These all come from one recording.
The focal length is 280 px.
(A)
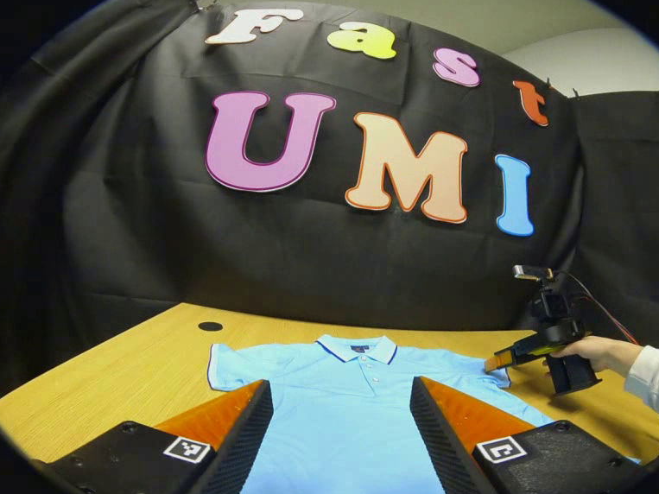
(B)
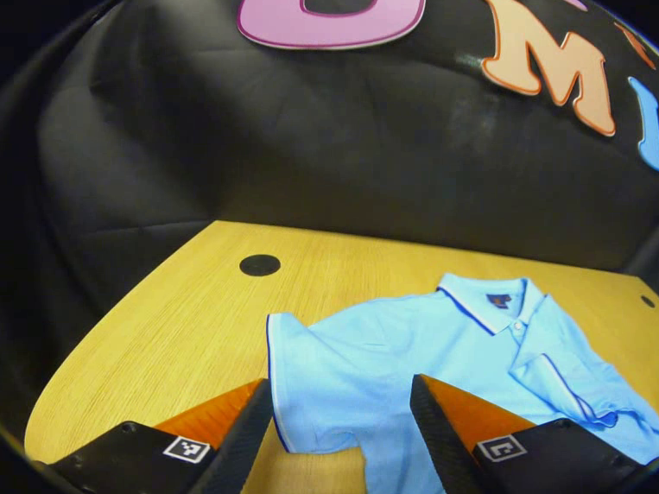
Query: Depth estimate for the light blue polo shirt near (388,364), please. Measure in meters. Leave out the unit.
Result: 0.202
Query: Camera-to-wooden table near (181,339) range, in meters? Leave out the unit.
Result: 0.207
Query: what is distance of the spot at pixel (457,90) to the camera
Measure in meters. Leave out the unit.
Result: 0.310
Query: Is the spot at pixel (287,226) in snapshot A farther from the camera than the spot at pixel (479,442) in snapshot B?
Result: Yes.
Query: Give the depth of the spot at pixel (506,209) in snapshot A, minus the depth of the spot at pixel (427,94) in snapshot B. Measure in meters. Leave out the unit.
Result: 0.331
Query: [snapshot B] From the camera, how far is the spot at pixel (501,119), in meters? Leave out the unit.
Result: 0.315
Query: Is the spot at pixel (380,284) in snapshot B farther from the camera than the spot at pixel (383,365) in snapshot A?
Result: No.
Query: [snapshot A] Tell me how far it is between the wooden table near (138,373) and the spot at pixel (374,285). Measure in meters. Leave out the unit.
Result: 0.546
